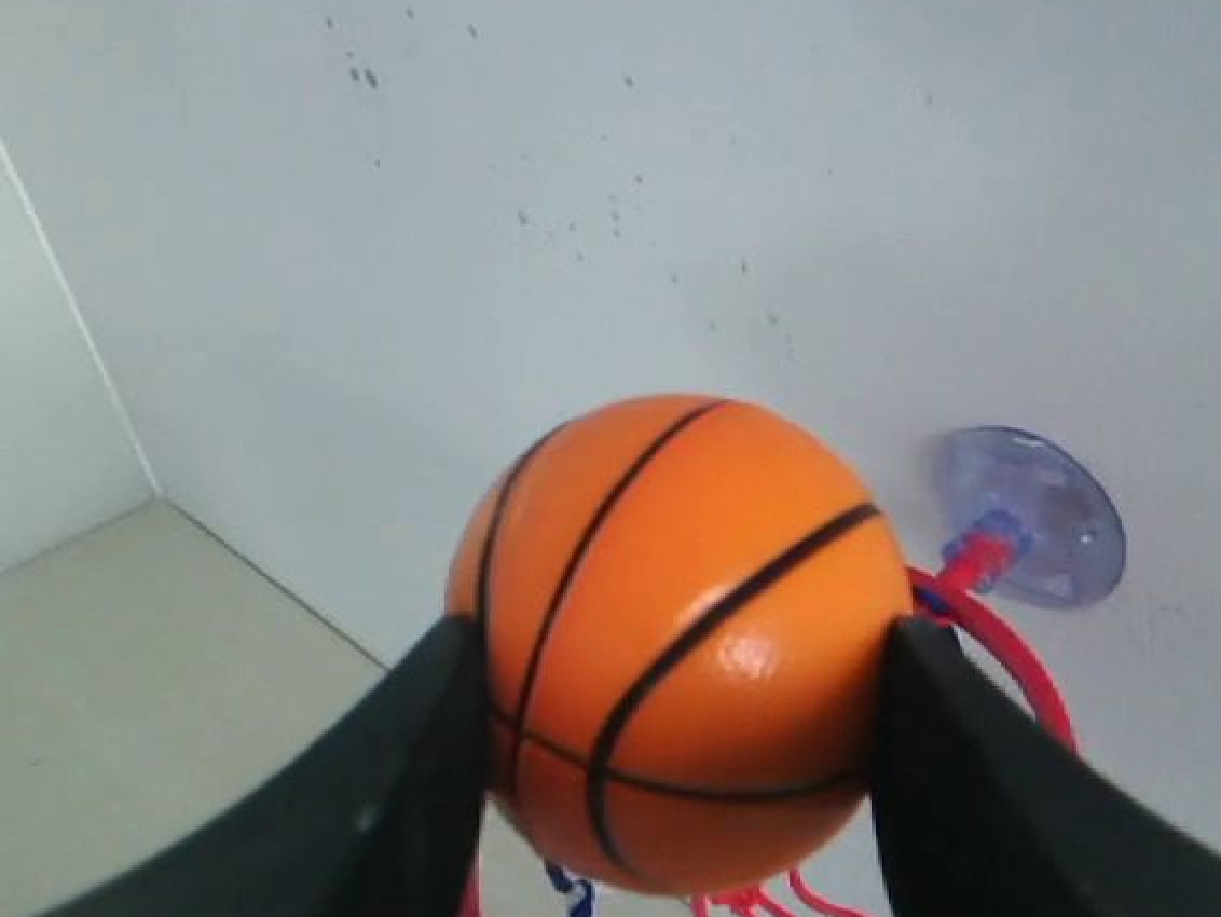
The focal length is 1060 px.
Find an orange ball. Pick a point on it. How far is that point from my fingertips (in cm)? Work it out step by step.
Where the fingertips would meet: at (682, 694), depth ~ 12.0 cm
Orange ball: at (682, 575), depth ~ 10.3 cm
Ahead = object depth - fingertip depth = 10.3 - 12.0 = -1.7 cm
Right of the fingertips ~ 0.0 cm
Down from the fingertips ~ -1.6 cm
Total distance = sqrt(ahead**2 + right**2 + down**2) = sqrt((-1.7)**2 + 0.0**2 + (-1.6)**2) = 2.3 cm
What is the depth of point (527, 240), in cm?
29.3
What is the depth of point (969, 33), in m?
0.173
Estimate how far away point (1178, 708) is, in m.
0.200
